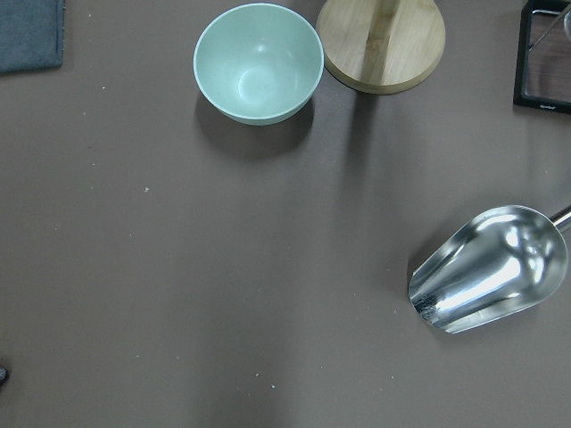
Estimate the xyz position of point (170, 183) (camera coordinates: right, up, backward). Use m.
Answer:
(-0.128, 0.033, -0.458)

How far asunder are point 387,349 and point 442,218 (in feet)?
0.491

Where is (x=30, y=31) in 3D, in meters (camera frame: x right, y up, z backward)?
(-0.308, 0.218, -0.494)

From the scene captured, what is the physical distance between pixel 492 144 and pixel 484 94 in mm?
61

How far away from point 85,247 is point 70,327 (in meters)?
0.084

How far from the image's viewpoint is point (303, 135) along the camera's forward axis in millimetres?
466

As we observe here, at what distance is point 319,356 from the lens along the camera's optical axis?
41.4cm

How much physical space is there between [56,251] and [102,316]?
0.287ft

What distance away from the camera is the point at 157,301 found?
430 mm

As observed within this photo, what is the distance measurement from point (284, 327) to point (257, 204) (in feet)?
0.436

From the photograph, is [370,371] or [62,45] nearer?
[370,371]

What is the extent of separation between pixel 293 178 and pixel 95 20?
0.317m

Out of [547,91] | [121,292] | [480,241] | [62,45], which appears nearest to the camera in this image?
[480,241]

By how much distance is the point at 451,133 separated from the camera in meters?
0.461

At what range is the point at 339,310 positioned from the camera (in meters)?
0.423

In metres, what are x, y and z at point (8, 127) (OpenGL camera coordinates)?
(-0.324, 0.099, -0.478)

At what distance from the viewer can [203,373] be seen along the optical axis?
0.413 metres

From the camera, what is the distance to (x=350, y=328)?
1.373 ft

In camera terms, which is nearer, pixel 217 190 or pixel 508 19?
pixel 217 190

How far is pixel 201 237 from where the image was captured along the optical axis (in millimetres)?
443

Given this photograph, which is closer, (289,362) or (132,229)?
(289,362)

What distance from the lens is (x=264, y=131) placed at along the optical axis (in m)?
0.468

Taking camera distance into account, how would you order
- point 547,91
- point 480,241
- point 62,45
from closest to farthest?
point 480,241 < point 547,91 < point 62,45
